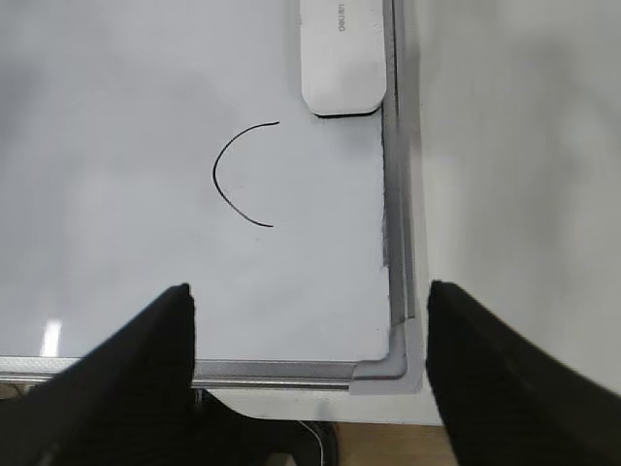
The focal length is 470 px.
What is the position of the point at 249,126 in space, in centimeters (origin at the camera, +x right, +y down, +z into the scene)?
(-4.9, -6.9, 36.8)

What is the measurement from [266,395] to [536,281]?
0.201 m

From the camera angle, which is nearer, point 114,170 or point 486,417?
point 486,417

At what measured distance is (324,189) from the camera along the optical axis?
1.148 feet

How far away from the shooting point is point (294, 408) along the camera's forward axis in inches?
12.71

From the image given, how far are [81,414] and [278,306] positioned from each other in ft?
0.872

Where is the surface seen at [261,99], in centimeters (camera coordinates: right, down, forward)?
(-4.0, -9.1, 37.4)

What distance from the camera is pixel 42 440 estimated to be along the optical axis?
61 millimetres

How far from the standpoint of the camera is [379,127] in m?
0.359

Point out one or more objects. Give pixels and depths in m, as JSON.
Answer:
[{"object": "eraser", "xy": [340, 58], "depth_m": 0.355}]

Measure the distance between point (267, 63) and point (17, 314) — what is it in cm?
26.5

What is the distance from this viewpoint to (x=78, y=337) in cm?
34.1

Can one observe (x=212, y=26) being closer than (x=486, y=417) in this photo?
No

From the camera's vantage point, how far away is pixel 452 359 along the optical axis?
0.337ft

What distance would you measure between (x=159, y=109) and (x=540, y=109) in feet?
0.962

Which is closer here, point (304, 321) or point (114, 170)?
point (304, 321)

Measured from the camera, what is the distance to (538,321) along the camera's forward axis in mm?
323

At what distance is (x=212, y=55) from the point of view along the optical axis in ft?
1.269
